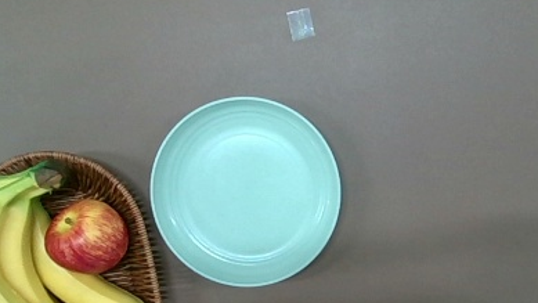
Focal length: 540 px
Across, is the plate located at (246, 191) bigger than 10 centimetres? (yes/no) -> yes
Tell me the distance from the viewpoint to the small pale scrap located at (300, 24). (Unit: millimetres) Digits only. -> 554
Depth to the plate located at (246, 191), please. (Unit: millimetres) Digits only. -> 569
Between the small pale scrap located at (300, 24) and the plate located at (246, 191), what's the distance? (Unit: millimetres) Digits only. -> 183
